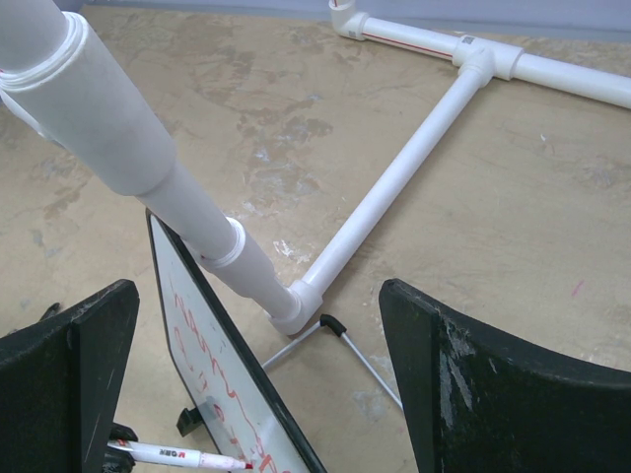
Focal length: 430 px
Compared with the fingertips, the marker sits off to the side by 2.5 inches left.
